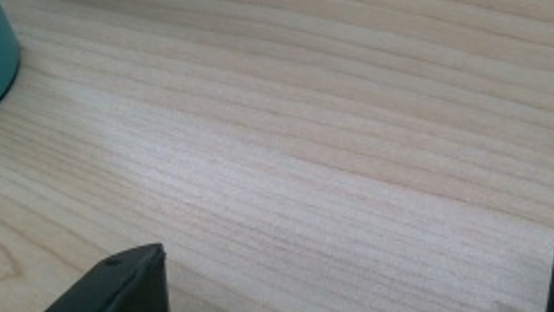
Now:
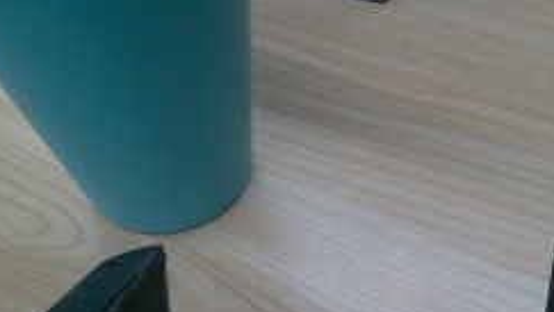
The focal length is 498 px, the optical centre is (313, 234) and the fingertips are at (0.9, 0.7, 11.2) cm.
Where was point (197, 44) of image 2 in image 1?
out of view
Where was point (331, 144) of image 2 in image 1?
[128, 34]
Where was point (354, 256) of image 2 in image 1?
[132, 167]
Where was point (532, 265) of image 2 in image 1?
[362, 162]
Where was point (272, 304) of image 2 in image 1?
[14, 235]
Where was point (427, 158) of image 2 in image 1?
[247, 42]
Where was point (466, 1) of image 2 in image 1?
out of view
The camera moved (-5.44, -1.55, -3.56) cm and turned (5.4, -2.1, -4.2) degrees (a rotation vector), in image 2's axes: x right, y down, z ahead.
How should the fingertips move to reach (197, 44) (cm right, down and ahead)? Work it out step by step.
Match in image 1: out of view, so can't triangulate
Estimated depth ≈ 12.3 cm
Right of the camera = (x - centre x) · depth / focal length = (197 - 313) · 12.3 / 498 = -2.9 cm
Down from the camera = (y - centre y) · depth / focal length = (44 - 234) · 12.3 / 498 = -4.7 cm
From the fingertips = (right, down, depth) - fingertips = (-2.9, -4.7, 12.3) - (0.9, 0.7, 11.2) = (-3.8, -5.4, 1.1) cm
Between the fingers? no
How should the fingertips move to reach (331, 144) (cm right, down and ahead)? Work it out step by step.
Match in image 1: (128, 34)
Lens distortion: small
Without the rotation = (128, 34) rotated by (-5.4, 2.1, 4.2) degrees = (167, 77)
Disparity in x = 167 - 331 = -164 px
Pixels from centre = 167 - 313 = -146 px
Depth = (focal length · move right - pixels from centre · move ahead) / disparity = (498 · (-5.44) - (-146) · (-3.56)) / (-164) = (-2709.12 - 519.76) / (-164) = -3228.88 / (-164) = 19.7 cm
Right of the camera = (x - centre x) · depth / focal length = (331 - 313) · 19.7 / 498 = 0.7 cm
Down from the camera = (y - centre y) · depth / focal length = (144 - 234) · 19.7 / 498 = -3.6 cm
From the fingertips = (right, down, depth) - fingertips = (0.7, -3.6, 19.7) - (0.9, 0.7, 11.2) = (-0.2, -4.3, 8.5) cm
Between the fingers? no
